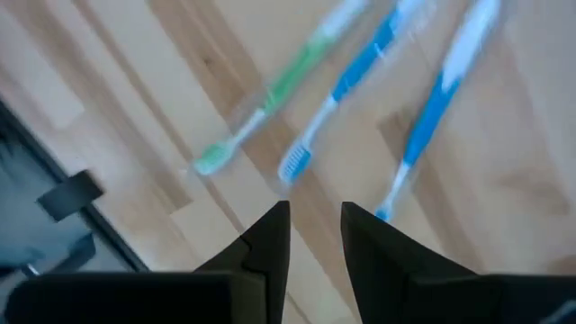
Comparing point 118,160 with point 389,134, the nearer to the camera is point 389,134.
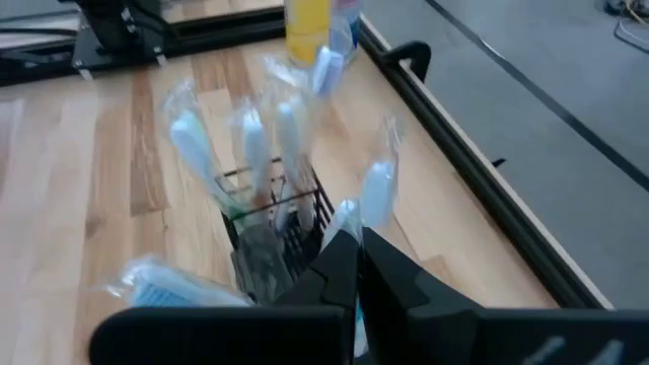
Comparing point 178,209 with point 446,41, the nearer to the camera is point 178,209.
